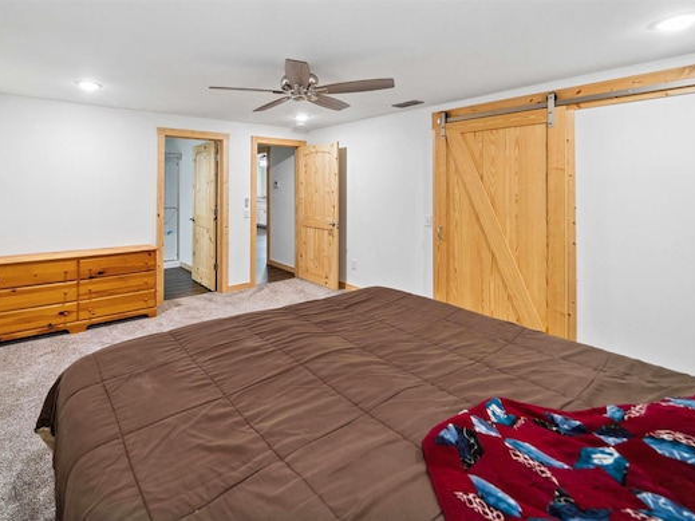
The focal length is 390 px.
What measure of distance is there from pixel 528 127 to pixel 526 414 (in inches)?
127

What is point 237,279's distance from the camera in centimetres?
554

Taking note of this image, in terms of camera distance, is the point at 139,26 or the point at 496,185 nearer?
the point at 139,26

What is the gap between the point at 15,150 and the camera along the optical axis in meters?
3.67

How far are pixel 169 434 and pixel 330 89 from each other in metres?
2.50

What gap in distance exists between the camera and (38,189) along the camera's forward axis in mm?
3841

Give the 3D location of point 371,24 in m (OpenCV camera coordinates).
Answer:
(0.13, -1.39, 2.33)

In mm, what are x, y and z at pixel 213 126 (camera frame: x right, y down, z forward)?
(-1776, -1764, 5046)

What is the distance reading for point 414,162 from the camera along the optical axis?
4.67 m

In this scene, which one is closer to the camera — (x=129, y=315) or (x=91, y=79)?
(x=91, y=79)

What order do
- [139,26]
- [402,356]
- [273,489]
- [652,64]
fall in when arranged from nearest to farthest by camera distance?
[273,489]
[402,356]
[139,26]
[652,64]

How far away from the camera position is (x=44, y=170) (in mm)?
3865

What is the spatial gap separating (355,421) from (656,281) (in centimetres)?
307

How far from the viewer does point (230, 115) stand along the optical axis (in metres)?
4.82

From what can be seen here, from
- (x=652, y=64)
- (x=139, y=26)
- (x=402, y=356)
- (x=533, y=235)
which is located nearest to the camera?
(x=402, y=356)

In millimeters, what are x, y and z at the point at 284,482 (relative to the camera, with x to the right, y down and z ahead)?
(-153, 533, 932)

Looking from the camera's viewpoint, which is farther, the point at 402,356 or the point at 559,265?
the point at 559,265

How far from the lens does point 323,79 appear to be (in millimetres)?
3316

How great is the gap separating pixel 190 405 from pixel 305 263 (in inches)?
194

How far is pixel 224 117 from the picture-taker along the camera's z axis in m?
4.90

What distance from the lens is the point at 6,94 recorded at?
3.57m

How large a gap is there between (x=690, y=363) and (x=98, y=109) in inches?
231

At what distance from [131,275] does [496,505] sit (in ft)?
13.7
